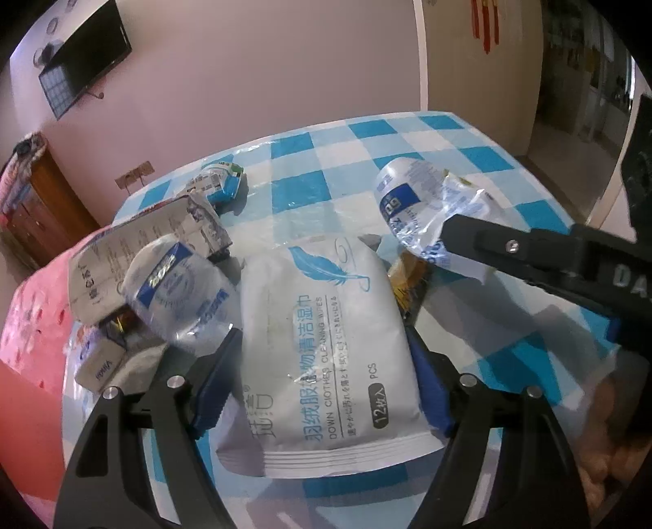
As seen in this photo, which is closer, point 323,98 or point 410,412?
point 410,412

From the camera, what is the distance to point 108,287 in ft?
0.411

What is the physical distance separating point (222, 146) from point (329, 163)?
4.109 ft

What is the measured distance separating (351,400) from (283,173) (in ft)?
0.809

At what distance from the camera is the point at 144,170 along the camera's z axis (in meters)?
1.209

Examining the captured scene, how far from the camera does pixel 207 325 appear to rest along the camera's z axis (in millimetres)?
133

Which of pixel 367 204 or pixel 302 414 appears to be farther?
pixel 367 204

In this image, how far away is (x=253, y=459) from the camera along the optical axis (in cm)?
7.3

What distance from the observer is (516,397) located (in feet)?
0.193

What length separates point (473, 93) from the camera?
30.04 inches

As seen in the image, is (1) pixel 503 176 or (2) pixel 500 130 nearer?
(1) pixel 503 176

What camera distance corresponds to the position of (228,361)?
9.0 cm

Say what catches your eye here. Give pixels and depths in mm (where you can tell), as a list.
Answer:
- grey milk carton [109, 264]: 129 mm
- small crumpled carton [216, 183]: 228 mm
- brown wrapper [408, 281]: 149 mm
- small white box [100, 366]

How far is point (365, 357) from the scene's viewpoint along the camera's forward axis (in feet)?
0.317

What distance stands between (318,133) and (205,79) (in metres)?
1.106

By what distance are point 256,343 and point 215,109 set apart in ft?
4.509

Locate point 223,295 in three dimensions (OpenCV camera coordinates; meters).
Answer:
(-0.060, 0.018, 0.143)

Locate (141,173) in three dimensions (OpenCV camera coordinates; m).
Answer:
(-1.166, -0.597, 1.221)
